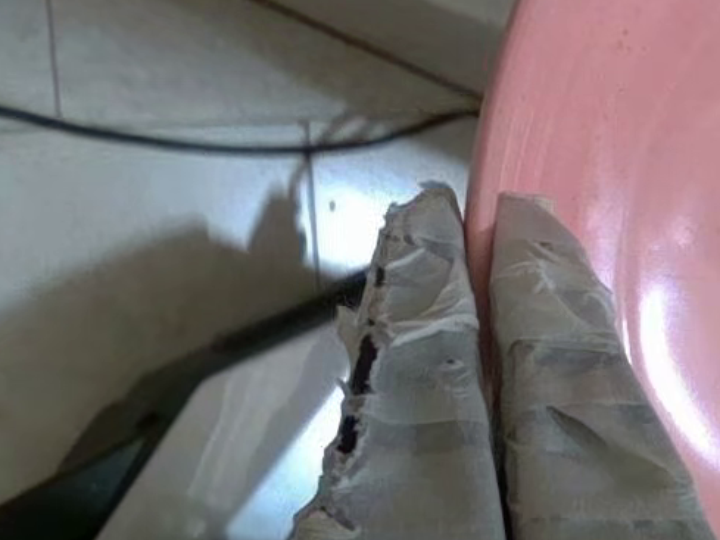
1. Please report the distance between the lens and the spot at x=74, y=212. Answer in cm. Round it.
70 centimetres.
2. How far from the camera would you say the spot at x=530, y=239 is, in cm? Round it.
13 centimetres.
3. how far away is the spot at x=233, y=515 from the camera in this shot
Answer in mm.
499 millimetres.
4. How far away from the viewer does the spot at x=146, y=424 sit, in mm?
513 millimetres.
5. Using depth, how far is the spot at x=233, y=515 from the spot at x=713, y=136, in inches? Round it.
15 inches.
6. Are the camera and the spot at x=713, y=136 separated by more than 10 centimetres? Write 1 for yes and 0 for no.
1
